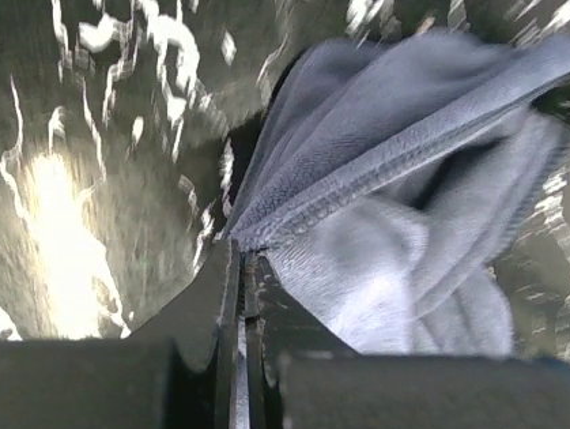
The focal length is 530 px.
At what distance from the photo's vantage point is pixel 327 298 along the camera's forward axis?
190mm

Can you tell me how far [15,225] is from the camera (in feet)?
0.822

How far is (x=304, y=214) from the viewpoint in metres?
0.161

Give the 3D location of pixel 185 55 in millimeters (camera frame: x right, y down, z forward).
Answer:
(-48, -77, 252)

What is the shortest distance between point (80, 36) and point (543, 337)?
30.6 centimetres

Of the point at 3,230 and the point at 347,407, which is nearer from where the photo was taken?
the point at 347,407

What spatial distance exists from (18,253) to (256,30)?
0.527 feet

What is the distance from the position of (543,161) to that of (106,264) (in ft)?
0.710

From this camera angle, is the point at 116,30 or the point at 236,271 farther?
the point at 116,30

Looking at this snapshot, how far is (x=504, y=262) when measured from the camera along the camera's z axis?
311 millimetres

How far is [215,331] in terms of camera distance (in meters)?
0.084

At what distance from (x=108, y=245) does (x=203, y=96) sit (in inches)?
3.49

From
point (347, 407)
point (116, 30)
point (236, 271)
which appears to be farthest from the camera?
point (116, 30)

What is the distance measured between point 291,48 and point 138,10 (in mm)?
77

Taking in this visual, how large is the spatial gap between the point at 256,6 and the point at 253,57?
0.025 meters

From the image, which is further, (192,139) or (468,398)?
(192,139)

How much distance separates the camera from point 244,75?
0.851 ft

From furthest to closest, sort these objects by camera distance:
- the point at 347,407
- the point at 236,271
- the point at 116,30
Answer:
the point at 116,30
the point at 236,271
the point at 347,407

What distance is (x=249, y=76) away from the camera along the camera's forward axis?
0.260m

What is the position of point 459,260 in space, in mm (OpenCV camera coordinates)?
(84, 22, 262)

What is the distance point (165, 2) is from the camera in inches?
9.63

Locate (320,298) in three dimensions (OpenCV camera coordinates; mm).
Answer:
(12, 29, 187)

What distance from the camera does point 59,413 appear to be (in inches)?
1.20
